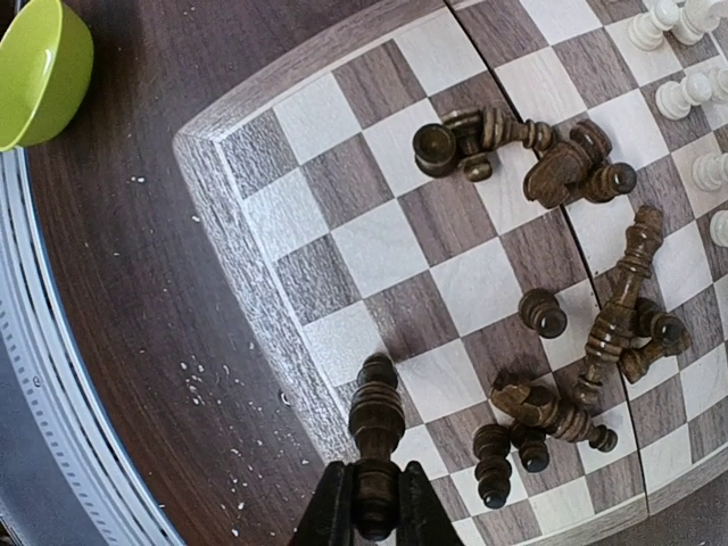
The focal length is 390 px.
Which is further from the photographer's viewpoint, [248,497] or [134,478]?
[134,478]

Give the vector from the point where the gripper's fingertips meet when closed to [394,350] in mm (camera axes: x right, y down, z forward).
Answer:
(8, -21, 65)

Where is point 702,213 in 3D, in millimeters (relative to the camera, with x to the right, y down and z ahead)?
(144, -25, 123)

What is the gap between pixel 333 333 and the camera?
0.162 m

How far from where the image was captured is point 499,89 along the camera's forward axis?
136mm

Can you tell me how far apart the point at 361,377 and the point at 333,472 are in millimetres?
57

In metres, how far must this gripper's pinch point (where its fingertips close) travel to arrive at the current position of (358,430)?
0.015

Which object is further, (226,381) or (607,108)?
(226,381)

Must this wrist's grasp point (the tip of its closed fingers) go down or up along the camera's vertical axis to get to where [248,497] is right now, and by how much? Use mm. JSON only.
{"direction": "down", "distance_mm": 94}

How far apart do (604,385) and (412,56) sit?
16.0 cm

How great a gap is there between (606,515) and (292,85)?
0.259m

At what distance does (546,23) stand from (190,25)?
0.641ft

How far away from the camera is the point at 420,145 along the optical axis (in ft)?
0.379

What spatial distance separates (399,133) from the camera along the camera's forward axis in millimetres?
145

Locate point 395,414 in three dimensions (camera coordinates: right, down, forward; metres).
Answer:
(0.007, 0.042, 0.107)

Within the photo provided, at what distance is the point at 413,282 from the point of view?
152mm

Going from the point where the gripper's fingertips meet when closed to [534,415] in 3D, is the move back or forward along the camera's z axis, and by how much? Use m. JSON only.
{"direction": "forward", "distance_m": 0.042}

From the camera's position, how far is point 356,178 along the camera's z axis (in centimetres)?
15.1

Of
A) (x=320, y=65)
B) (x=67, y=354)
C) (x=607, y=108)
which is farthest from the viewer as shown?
(x=67, y=354)

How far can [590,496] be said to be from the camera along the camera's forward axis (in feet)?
0.481

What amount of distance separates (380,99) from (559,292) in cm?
10.5

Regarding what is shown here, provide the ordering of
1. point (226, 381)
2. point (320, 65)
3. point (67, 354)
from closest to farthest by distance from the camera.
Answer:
1. point (320, 65)
2. point (226, 381)
3. point (67, 354)

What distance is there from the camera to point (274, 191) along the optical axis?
0.159 m

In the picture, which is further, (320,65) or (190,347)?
(190,347)

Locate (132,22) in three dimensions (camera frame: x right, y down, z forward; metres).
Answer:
(-0.162, -0.169, 0.191)

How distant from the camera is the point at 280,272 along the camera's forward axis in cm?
16.3

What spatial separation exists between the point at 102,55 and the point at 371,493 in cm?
30.3
